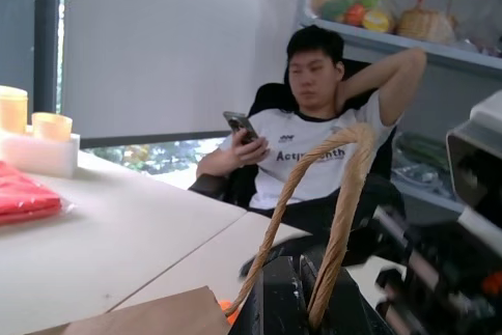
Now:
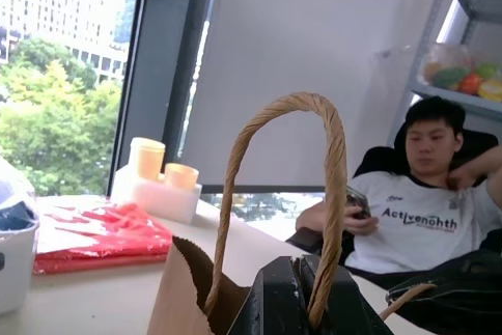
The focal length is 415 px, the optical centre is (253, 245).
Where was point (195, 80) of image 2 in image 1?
[61, 18]
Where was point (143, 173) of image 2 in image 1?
[6, 126]
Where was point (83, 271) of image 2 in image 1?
out of view
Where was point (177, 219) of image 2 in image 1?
[56, 174]
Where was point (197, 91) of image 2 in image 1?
[66, 32]
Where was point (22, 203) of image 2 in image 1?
out of view
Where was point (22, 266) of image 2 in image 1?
out of view
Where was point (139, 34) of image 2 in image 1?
out of view
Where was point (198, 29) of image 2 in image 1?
out of view
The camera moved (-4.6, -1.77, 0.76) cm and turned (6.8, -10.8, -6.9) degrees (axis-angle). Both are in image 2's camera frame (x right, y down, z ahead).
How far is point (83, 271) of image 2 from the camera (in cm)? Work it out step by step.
Same point in image 1: out of view, so can't triangulate
Depth ≈ 47.6 cm
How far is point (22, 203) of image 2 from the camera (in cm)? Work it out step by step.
Same point in image 1: out of view, so can't triangulate
Depth ≈ 36.6 cm
